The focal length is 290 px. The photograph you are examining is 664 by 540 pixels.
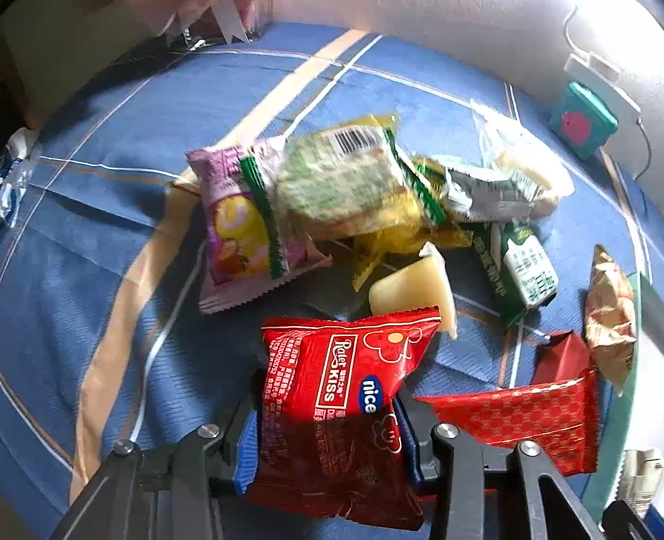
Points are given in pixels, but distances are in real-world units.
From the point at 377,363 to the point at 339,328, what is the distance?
0.063 ft

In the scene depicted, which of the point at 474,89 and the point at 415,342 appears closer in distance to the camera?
the point at 415,342

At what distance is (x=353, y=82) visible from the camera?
223mm

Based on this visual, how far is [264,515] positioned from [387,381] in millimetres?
87

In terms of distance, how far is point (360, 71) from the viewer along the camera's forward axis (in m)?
0.234

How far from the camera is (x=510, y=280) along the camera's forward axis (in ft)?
0.414

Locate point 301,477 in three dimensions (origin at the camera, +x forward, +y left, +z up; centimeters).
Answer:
(7.6, 0.9, -6.7)

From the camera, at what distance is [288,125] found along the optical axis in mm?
188

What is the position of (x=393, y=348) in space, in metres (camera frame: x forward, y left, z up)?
(0.088, -0.019, -0.024)

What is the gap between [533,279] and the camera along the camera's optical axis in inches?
4.83

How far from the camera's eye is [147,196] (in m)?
0.154

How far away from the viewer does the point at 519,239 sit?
0.431 ft

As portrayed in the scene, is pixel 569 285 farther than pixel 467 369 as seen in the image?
Yes

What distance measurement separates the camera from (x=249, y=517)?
0.292 ft

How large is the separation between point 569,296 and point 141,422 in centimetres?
26.4

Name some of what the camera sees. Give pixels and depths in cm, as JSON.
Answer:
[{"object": "red foil snack bag", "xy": [339, 393], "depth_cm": 7.9}]

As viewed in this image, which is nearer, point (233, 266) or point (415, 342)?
point (415, 342)

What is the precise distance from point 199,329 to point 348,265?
0.078m
